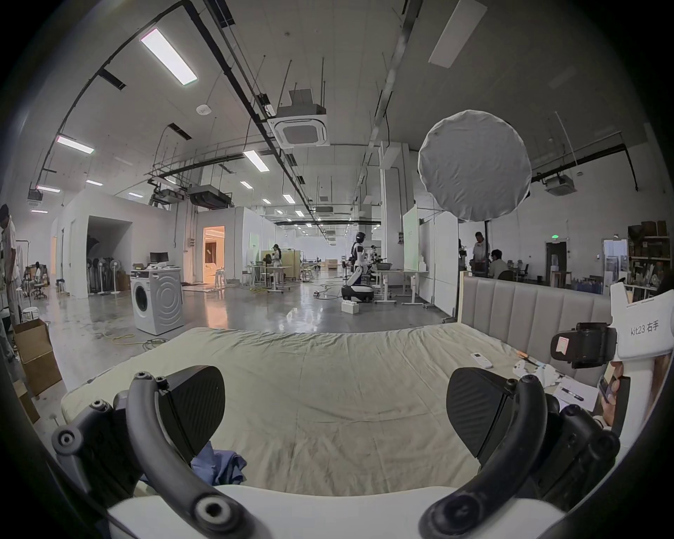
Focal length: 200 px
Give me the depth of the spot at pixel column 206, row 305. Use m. 3.73 m.
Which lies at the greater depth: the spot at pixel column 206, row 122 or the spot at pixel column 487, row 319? The spot at pixel column 206, row 122.
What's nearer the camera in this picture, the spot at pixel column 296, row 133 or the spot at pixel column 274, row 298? The spot at pixel column 296, row 133.
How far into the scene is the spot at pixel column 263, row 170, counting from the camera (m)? 4.67 m.
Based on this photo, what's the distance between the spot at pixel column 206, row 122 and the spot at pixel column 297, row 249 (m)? 5.57 m.
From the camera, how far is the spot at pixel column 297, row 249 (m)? 7.48 m.
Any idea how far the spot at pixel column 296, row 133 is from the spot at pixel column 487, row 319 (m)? 3.81 m.
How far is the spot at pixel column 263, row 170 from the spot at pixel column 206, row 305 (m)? 3.66 m.
